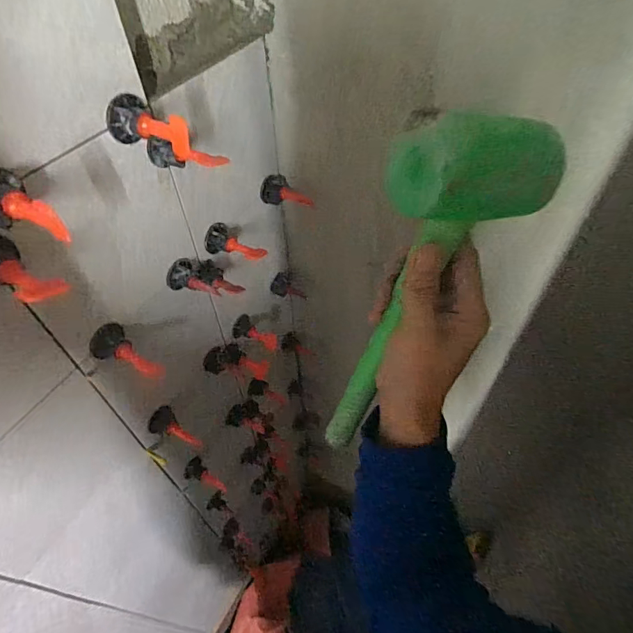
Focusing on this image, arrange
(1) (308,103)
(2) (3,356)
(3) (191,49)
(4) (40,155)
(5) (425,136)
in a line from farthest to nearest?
1. (1) (308,103)
2. (3) (191,49)
3. (2) (3,356)
4. (4) (40,155)
5. (5) (425,136)

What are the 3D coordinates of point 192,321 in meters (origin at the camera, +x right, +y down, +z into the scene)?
(-0.137, 0.005, 0.476)

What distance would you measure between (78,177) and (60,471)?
256 millimetres

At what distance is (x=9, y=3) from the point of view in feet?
0.726

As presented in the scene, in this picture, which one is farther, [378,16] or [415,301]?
[378,16]

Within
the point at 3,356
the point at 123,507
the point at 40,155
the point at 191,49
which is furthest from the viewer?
the point at 123,507

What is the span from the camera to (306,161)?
0.486 meters

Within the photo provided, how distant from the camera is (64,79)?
0.261 meters

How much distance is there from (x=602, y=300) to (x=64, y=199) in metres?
0.446

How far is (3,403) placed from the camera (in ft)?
1.009

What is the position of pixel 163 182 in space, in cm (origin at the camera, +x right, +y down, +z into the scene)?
(-12.7, -11.1, 36.0)

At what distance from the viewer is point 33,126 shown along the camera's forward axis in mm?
255

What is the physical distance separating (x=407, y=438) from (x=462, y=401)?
15.18 inches

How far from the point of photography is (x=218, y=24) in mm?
383

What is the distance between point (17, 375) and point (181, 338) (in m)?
0.174

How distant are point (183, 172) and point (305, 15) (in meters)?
0.171

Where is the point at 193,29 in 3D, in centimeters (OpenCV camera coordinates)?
(-10.4, -24.1, 36.3)

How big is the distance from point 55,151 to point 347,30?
0.249 metres

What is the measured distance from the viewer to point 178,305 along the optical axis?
0.440m

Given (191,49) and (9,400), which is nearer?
(9,400)

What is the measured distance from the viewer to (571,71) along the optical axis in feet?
1.028

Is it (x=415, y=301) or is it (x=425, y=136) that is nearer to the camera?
(x=425, y=136)

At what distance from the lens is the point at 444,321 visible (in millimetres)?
299
